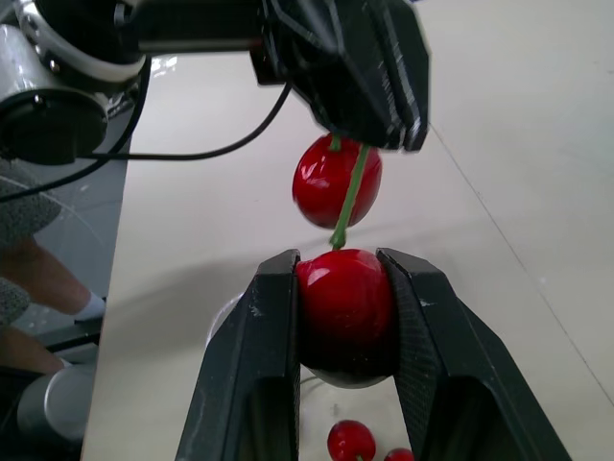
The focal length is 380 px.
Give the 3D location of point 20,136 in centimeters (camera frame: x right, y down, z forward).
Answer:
(-17.3, -5.7, 22.3)

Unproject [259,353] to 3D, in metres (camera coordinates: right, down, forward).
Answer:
(-0.008, 0.020, 0.061)

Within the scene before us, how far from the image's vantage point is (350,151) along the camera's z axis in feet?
0.378

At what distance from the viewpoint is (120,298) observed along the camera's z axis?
0.381m

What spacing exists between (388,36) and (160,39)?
7.7 cm

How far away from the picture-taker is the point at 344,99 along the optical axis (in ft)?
0.251

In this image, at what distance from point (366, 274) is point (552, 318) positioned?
11.95 inches

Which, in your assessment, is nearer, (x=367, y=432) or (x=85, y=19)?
(x=85, y=19)

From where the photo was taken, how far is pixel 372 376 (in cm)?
7.9

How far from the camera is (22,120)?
21.7cm

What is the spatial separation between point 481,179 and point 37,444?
1.756 ft

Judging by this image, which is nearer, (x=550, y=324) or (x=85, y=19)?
(x=85, y=19)

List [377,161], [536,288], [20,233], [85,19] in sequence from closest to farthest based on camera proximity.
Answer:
[377,161]
[85,19]
[536,288]
[20,233]

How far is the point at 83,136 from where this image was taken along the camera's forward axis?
249mm

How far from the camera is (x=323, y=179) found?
0.376 ft

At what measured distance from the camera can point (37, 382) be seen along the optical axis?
15.73 inches

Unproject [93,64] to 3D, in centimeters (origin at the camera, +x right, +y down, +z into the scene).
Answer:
(-12.4, -9.6, 21.5)

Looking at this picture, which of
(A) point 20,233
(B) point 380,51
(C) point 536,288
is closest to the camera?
(B) point 380,51

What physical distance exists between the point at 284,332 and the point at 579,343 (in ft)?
1.067

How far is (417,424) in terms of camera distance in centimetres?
6.6

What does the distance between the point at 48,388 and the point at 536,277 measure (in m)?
0.495

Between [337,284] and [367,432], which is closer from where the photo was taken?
[337,284]
